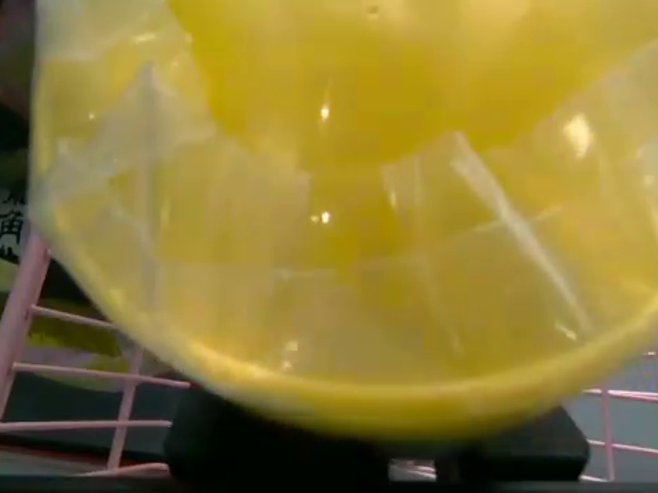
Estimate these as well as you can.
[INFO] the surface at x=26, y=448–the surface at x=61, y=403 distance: 1.9 inches
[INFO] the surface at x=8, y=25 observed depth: 10.1 inches
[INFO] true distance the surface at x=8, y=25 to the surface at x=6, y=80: 1.4 inches
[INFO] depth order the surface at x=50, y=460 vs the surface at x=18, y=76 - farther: The surface at x=50, y=460
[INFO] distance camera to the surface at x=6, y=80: 11.0 inches
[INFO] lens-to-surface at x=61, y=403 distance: 15.1 inches
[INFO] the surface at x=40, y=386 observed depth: 15.5 inches
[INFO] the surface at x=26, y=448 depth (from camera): 15.0 inches
